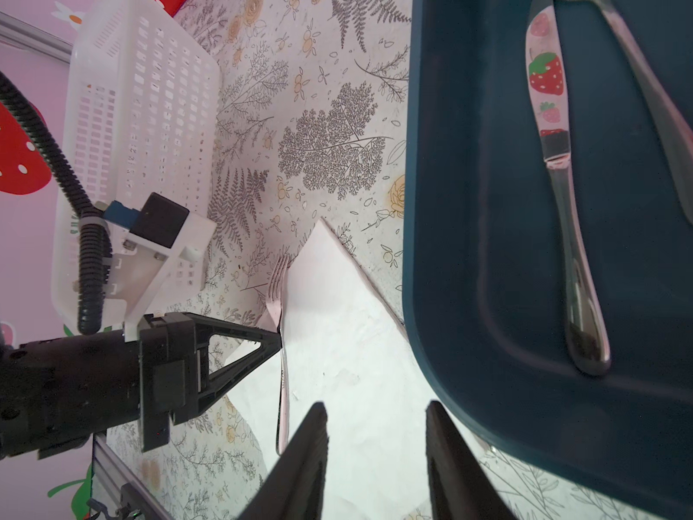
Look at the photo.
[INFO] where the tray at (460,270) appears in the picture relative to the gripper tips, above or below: above
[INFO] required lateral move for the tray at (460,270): right
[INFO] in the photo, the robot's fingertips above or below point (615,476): above
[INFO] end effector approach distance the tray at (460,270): 74 mm
